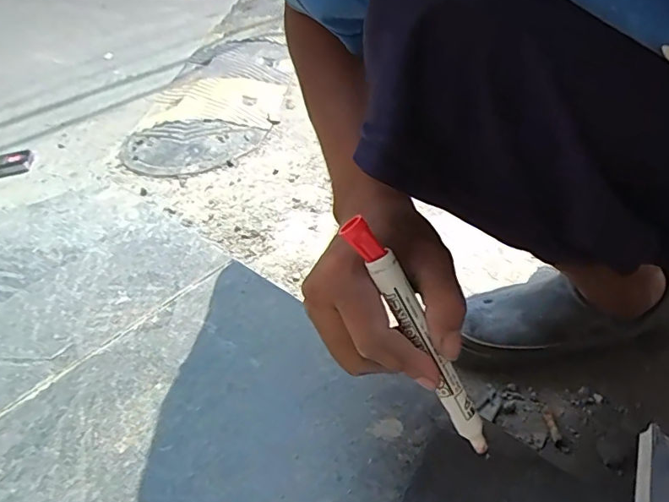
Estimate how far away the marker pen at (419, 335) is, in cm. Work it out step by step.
Opposite edges: (350, 218), (488, 449)
Physical size parallel to the image plane ~ 14.2 cm
Apparent size = sqrt((488 - 350)**2 + (449 - 218)**2) = 269 px
Focal length ~ 510 px
Distance = focal length * physical size / apparent size = 510 * 14.2 / 269 = 26.9 cm
